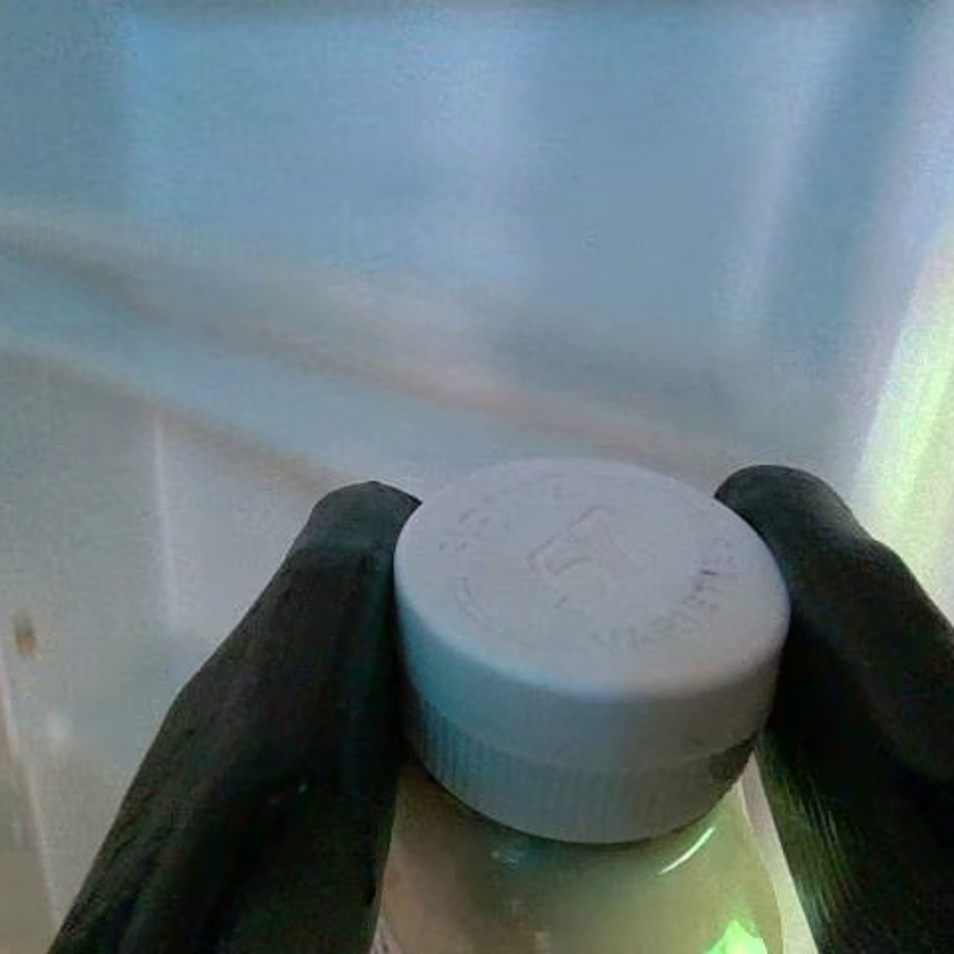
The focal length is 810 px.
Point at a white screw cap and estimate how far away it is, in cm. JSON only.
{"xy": [595, 611], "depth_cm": 6.9}
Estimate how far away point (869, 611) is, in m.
0.065
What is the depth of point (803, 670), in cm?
6.8
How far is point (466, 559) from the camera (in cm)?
7.5
